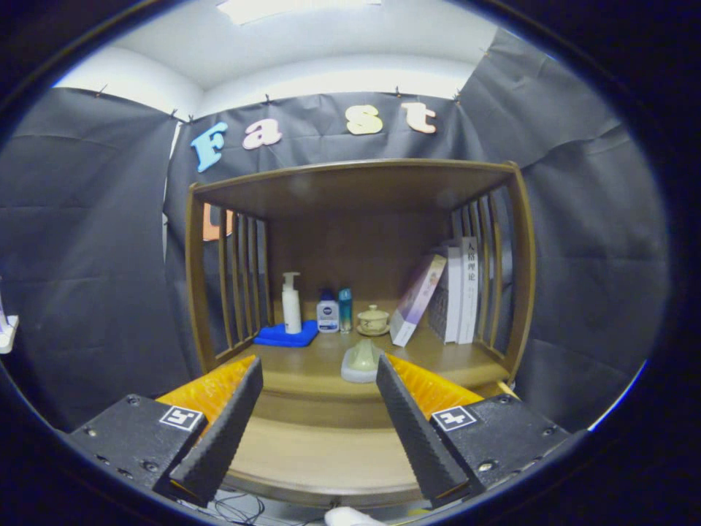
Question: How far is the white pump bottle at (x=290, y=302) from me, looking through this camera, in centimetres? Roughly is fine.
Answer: 60 cm.

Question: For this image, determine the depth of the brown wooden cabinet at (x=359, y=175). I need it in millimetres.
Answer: 366 mm.

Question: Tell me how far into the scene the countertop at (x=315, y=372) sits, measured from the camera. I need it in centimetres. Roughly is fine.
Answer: 39 cm.

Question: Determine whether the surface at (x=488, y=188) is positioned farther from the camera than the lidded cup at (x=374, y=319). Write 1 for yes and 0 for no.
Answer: 0

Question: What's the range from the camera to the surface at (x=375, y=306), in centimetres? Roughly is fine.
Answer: 62 cm.

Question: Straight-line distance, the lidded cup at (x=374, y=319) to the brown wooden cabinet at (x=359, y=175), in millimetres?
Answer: 391 mm.

